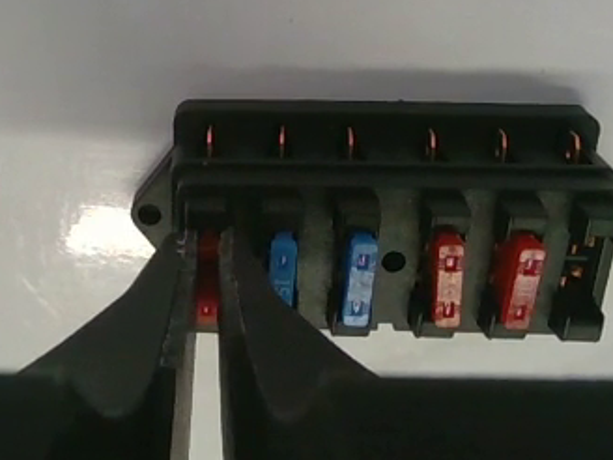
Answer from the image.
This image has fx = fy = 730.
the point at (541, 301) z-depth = 17 centimetres
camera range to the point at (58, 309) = 19 centimetres
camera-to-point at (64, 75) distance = 16 centimetres
